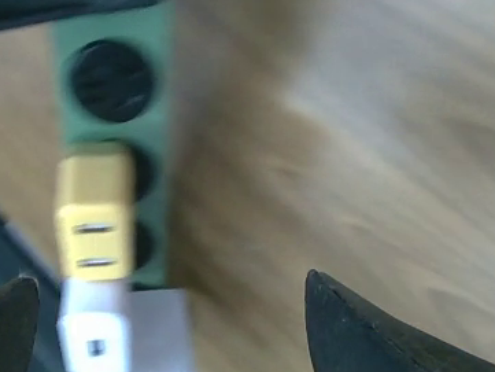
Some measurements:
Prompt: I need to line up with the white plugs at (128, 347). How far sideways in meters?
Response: left 0.022

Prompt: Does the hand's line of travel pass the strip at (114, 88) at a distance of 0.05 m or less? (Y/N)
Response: Y

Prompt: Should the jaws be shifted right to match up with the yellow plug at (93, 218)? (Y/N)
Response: N

